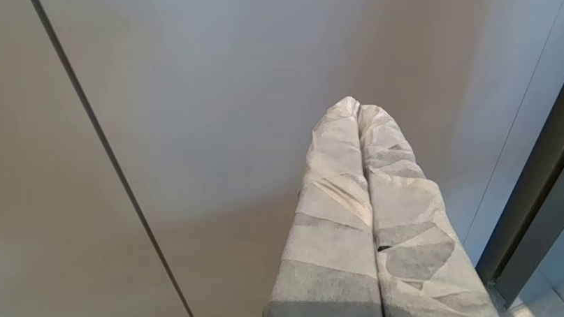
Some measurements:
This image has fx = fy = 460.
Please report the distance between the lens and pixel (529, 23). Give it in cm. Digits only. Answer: 44.5
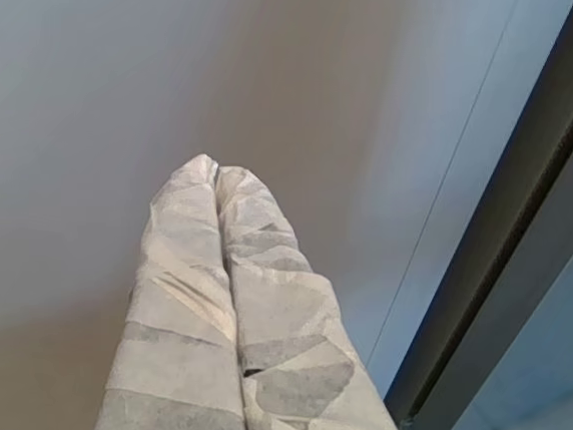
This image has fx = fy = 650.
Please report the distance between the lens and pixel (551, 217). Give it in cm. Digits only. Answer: 68.2
